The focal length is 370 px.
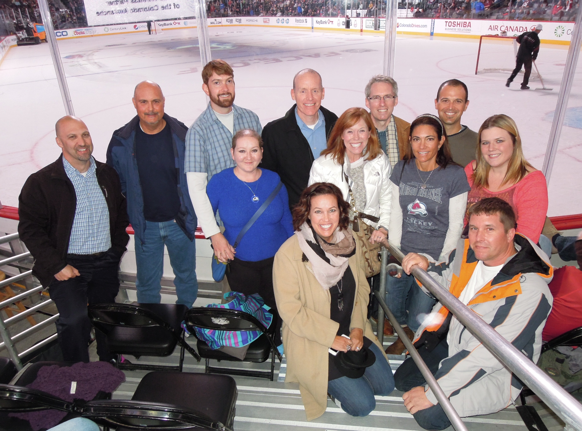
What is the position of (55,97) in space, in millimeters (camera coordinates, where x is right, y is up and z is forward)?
(-5519, 2754, 8734)

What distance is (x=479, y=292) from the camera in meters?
1.56

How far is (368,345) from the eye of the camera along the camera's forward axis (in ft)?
6.46

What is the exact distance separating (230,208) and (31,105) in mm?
8716

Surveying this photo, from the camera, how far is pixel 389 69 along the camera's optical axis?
3.34 meters

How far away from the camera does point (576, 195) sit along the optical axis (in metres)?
4.23

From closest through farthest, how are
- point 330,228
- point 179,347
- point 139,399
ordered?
point 139,399 → point 330,228 → point 179,347

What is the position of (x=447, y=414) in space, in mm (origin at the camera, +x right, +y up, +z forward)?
(535, -679, 1271)

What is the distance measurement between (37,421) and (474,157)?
2.48m

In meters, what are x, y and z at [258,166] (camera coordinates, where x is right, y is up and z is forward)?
(-0.20, 0.29, 2.25)

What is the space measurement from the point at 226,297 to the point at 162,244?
76 centimetres

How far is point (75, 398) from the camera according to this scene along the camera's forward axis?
156 cm

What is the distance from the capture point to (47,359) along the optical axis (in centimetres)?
282

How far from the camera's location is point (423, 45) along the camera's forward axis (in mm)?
8992

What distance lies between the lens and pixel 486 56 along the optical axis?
28.6 feet

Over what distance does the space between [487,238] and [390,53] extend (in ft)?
7.78

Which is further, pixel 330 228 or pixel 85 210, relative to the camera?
pixel 85 210

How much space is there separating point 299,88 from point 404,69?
7.96 metres

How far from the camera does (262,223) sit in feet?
6.84

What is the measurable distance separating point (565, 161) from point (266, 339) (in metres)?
5.13

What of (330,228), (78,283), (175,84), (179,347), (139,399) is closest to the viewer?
(139,399)

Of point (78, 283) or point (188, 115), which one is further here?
point (188, 115)
